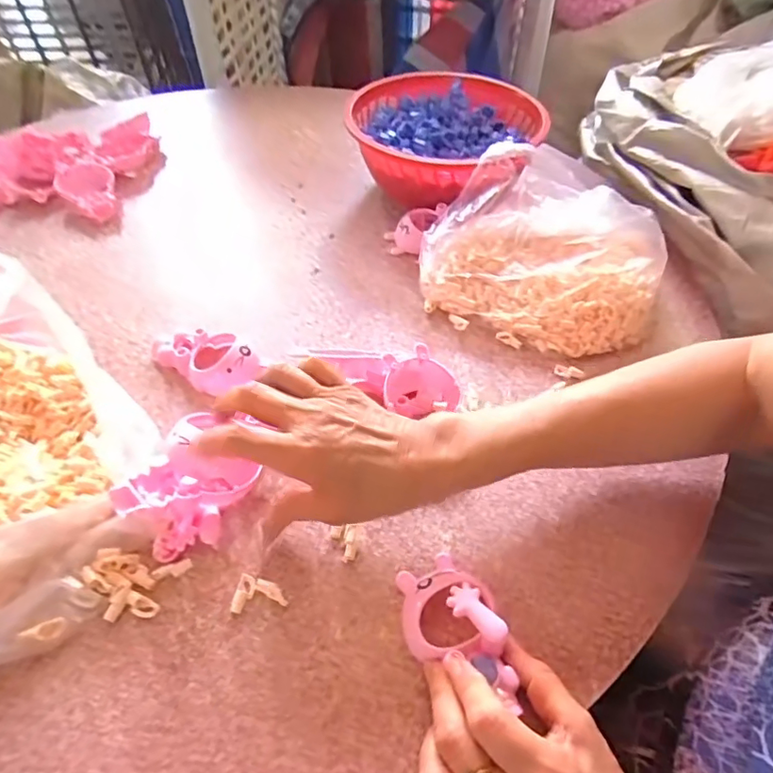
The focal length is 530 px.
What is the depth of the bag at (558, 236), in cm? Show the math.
Endpoints: (425, 232), (649, 324)
True span ≈ 23.6 cm
Apparent span = √((649 - 425)² + (324 - 232)²) = 242 px
Depth = focal length · true span / apparent span = 530 · 23.6 / 242 = 51.7 cm
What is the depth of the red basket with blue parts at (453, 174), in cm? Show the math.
Endpoints: (345, 123), (550, 123)
True span ≈ 24.4 cm
Apparent span = 550 - 345 = 205 px
Depth = focal length · true span / apparent span = 530 · 24.4 / 205 = 63.1 cm
